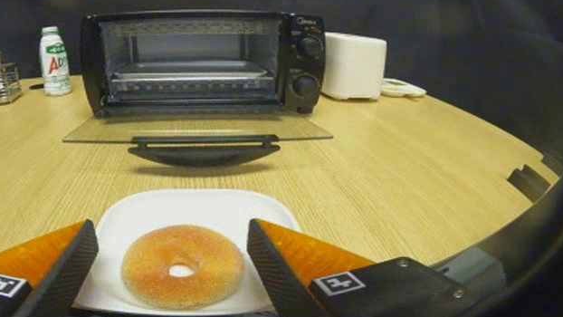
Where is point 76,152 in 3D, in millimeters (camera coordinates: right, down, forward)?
(-238, -2, 282)

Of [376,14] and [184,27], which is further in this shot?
[376,14]

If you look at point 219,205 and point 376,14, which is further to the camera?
point 376,14

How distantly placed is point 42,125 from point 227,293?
16.27 inches

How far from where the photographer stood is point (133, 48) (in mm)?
506

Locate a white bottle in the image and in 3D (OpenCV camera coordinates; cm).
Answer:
(55,62), at (-45.9, -22.8, 43.9)

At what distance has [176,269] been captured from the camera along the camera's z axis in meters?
0.148

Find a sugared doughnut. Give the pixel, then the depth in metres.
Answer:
(182,265), 0.152 metres

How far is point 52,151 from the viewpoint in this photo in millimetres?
273

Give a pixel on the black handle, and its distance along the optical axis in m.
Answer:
(205, 151), 0.279 m

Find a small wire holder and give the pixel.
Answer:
(0, 81)

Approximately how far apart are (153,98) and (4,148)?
24.3cm

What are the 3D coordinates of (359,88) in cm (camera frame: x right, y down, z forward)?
(17.4, -15.7, 58.6)

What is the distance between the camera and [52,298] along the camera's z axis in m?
0.065

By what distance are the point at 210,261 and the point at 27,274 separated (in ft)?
0.337

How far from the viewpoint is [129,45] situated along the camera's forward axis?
49.0cm

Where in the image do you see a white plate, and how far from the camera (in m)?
[176, 208], 0.232 m

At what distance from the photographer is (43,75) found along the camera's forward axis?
0.440 meters

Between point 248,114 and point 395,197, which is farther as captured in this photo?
point 248,114

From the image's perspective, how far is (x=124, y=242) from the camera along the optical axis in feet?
0.592

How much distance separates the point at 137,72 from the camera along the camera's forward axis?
1.345ft

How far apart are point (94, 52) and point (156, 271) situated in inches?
14.07

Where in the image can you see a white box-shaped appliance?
(354, 66)
